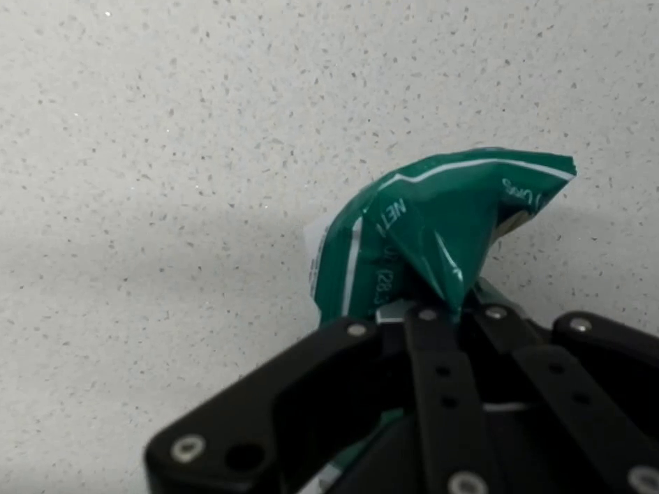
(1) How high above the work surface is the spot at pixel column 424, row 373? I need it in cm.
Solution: Around 19.1 centimeters.
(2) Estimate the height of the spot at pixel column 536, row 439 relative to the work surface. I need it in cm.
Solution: Around 20.3 centimeters.
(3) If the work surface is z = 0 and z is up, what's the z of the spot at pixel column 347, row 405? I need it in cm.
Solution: Around 17.6 centimeters.
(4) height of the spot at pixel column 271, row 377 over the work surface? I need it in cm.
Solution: Around 18.4 centimeters.
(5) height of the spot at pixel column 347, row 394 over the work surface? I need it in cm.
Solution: Around 17.6 centimeters.
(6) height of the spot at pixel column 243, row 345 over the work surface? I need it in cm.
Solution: Around 0.0 centimeters.
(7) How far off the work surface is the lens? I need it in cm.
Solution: Around 27.1 centimeters.
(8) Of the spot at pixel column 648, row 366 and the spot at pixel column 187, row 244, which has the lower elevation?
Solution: The spot at pixel column 187, row 244.
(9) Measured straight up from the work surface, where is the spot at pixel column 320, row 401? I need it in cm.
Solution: Around 18.1 centimeters.
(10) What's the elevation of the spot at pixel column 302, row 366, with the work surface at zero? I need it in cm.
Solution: Around 18.1 centimeters.
